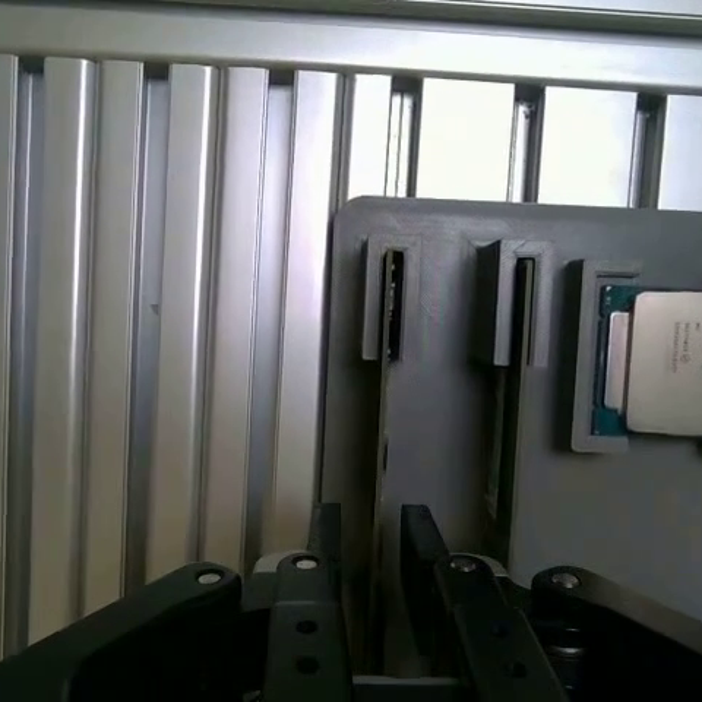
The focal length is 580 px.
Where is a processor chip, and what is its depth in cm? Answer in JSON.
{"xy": [695, 340], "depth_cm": 16.7}
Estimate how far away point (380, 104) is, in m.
0.18
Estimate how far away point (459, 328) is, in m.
0.18
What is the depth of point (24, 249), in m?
0.19
